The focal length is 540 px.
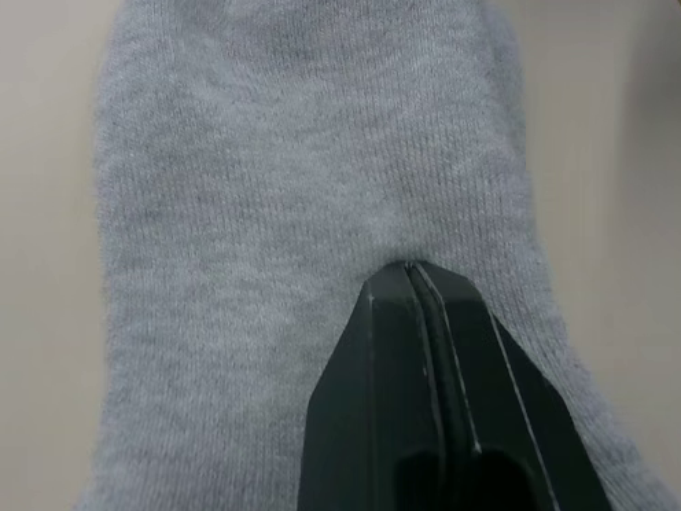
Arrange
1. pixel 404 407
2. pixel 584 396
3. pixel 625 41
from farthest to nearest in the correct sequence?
pixel 625 41, pixel 584 396, pixel 404 407

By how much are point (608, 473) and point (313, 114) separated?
8.0 centimetres

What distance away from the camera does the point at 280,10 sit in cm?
11.7

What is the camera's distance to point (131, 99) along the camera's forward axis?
10.4 centimetres

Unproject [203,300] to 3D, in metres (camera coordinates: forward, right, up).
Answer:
(0.092, -0.023, -0.007)

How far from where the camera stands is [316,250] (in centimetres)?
9.6

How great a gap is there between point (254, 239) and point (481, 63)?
0.058 metres

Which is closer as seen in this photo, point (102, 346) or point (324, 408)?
point (324, 408)

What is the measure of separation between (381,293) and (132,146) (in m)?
0.057

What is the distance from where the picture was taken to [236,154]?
0.338 ft

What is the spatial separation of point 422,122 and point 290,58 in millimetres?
34

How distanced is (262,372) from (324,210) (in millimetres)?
31

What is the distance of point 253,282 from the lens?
0.308ft

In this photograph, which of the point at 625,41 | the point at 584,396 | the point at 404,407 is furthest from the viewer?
the point at 625,41

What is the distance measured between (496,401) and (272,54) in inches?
3.40

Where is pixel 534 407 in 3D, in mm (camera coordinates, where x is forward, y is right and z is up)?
(62, 22, -17)

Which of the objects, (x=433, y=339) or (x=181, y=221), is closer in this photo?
(x=433, y=339)

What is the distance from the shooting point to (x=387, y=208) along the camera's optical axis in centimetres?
9.7

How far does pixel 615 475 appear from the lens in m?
0.077

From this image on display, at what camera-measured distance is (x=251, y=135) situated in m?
0.106

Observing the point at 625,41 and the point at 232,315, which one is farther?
the point at 625,41

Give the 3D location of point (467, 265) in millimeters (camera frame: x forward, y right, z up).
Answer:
(92, 22, -2)

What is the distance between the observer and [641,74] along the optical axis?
0.142 meters
